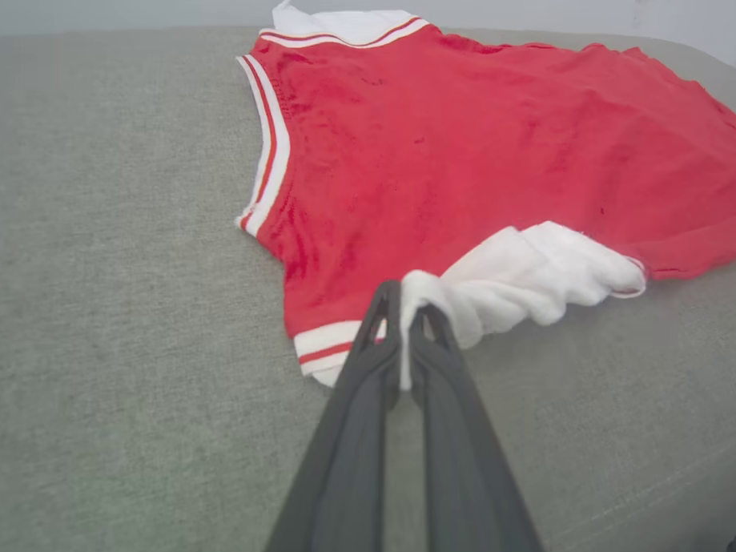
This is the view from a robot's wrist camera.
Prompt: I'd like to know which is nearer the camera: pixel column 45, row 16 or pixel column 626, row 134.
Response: Pixel column 626, row 134

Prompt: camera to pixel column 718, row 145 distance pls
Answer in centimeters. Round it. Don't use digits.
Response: Twenty-nine centimetres

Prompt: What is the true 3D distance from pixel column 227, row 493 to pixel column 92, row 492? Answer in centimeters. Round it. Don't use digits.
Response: Five centimetres

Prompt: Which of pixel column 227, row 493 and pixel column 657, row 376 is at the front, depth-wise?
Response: Pixel column 227, row 493

